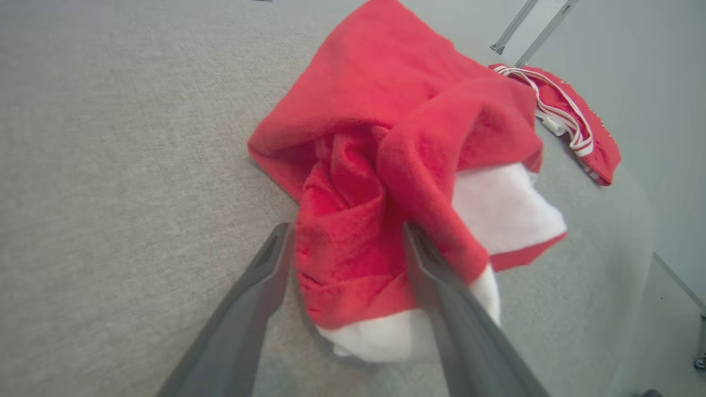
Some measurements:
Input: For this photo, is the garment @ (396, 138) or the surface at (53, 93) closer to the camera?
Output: garment @ (396, 138)
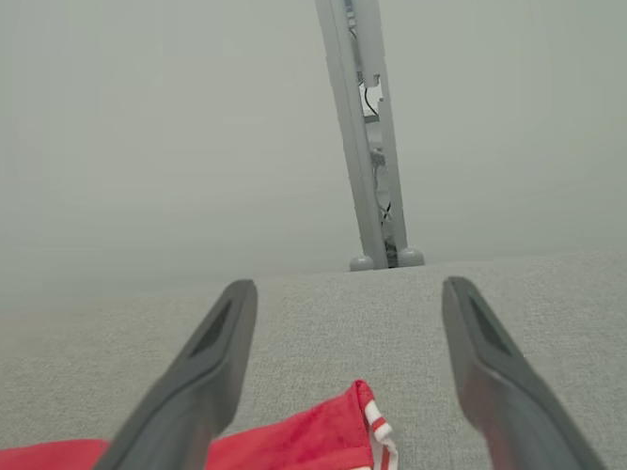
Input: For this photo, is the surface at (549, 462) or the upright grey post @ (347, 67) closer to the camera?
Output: surface at (549, 462)
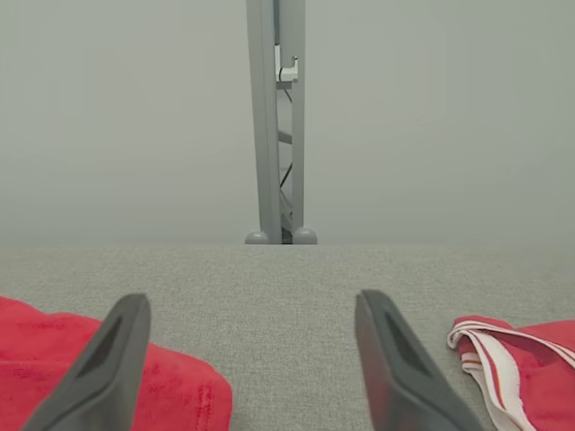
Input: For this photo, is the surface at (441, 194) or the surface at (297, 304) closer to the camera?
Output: surface at (297, 304)
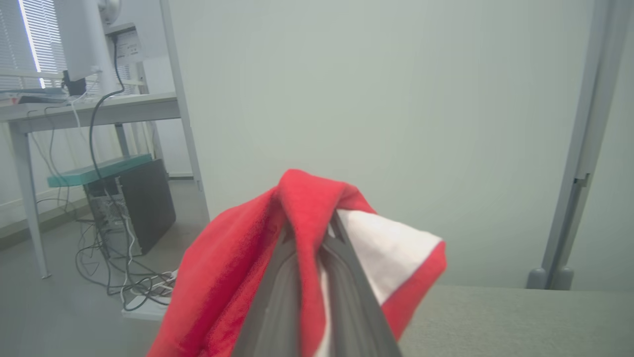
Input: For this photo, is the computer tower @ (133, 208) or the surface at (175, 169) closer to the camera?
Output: computer tower @ (133, 208)
